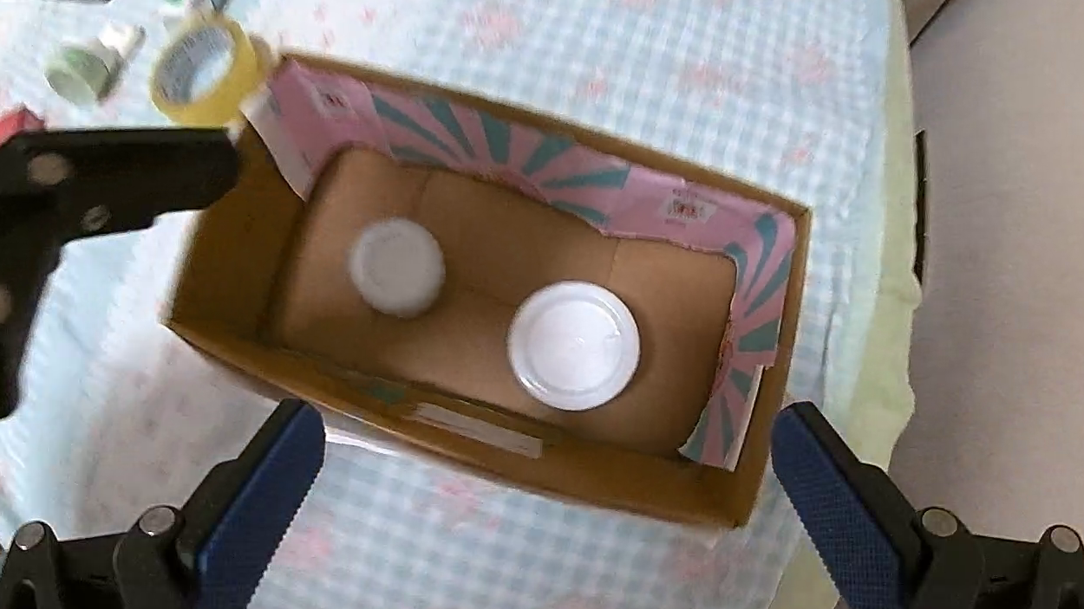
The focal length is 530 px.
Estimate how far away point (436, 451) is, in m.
0.22
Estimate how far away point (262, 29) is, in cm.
37.4
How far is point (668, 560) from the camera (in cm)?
28.5
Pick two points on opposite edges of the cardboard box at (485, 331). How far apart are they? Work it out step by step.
Physical size ≈ 16.7 cm
Edge pixels: (446, 459), (552, 119)
Apparent size = √((552 - 446)² + (459 - 119)²) = 356 px
